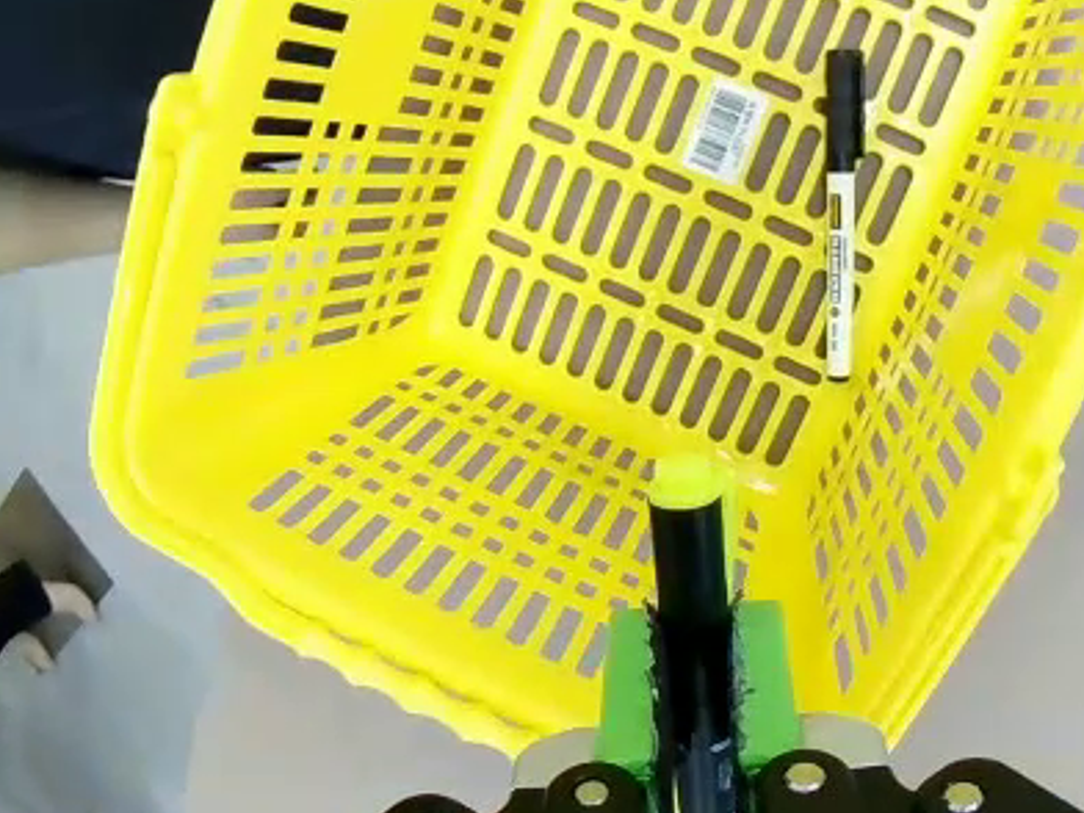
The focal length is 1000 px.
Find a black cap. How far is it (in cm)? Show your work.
Pixel: (844, 67)
Edges: (846, 51), (846, 170)
Size in pixels = 170 - 51 = 119 px
Actual size ≈ 4.8 cm
Distance from the camera = focal length × actual size / size in pixels = 1000 × 4.8 / 119 = 40.3 cm
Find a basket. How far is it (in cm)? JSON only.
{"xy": [477, 247], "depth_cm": 44.1}
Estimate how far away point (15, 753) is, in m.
1.861
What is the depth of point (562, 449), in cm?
41.1
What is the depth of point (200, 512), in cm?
29.9
